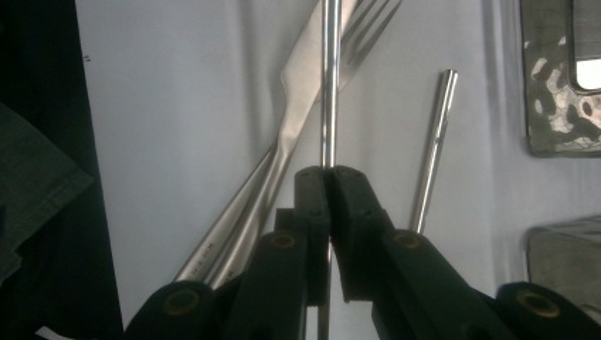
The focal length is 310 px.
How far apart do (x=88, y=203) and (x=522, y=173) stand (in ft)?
0.904

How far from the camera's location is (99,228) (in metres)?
0.195

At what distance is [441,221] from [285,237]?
15.0 centimetres

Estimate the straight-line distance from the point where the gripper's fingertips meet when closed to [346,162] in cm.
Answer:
6.5

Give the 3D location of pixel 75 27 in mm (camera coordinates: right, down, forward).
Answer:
(-110, -70, 150)

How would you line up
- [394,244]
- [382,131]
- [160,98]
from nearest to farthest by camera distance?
[394,244]
[160,98]
[382,131]

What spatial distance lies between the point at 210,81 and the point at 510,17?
185 millimetres

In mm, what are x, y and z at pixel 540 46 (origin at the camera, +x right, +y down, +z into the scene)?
(138, -71, 176)

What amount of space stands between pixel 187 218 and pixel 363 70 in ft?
0.411

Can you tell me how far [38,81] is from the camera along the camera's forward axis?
0.185 m

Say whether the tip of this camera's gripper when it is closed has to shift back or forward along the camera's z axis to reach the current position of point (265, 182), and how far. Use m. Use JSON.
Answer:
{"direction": "forward", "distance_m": 0.043}

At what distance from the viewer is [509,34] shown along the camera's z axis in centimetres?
18.8

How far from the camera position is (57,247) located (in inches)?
7.48

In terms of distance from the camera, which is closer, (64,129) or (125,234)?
(125,234)

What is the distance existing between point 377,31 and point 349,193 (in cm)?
13.1

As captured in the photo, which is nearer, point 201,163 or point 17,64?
point 201,163

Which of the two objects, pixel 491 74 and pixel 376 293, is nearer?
pixel 376 293

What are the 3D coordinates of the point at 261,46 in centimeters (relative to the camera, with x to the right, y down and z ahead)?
(-2.0, -6.6, 16.3)

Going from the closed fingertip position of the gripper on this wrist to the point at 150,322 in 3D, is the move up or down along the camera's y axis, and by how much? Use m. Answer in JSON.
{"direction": "down", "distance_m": 0.019}

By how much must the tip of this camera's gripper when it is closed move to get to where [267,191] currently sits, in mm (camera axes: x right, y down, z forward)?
(-25, 5, 44)

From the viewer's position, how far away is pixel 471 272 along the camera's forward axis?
19.2 centimetres

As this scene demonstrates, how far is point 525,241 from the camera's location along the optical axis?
0.647 ft

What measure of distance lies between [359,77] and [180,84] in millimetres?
96

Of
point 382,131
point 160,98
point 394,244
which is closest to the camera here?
point 394,244

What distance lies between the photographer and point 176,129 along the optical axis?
0.515 feet

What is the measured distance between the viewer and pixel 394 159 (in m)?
0.179

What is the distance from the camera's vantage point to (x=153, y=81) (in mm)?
154
